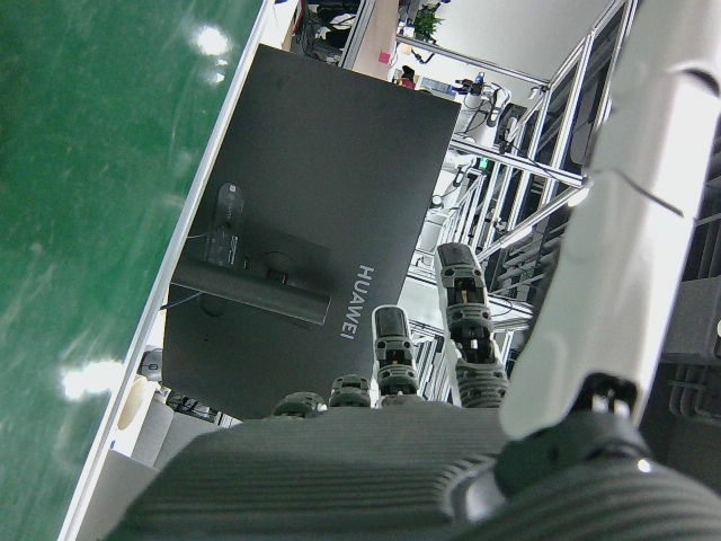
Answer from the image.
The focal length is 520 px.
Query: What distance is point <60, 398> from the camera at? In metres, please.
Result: The camera is 0.190 m from point <60, 398>.
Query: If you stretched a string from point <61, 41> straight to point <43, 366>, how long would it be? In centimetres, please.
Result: Roughly 10.3 cm.
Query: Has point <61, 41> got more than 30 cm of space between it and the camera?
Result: no
